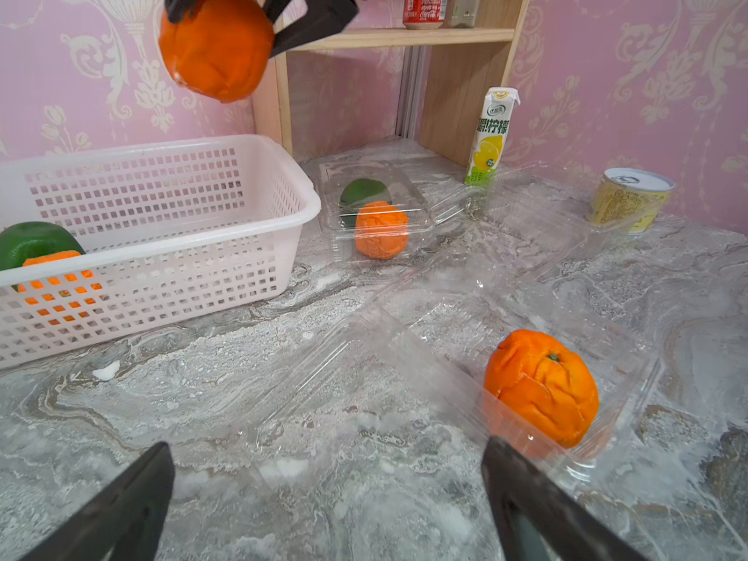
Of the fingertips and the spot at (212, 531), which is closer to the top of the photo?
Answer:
The fingertips
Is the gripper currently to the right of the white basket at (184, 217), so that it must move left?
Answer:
Yes
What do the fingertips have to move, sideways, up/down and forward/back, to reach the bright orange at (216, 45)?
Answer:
Left by 6.9 centimetres; up by 11.9 centimetres; forward by 17.0 centimetres
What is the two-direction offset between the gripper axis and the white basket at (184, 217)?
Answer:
Left by 20.9 centimetres; down by 4.7 centimetres
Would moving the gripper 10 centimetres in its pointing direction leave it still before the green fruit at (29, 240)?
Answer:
Yes
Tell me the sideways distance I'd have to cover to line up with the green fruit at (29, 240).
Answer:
Left by 29.4 centimetres
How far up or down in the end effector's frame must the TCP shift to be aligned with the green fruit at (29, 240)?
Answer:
Down by 2.3 centimetres
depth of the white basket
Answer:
About 45.6 centimetres
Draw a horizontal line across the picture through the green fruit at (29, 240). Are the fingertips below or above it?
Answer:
Below
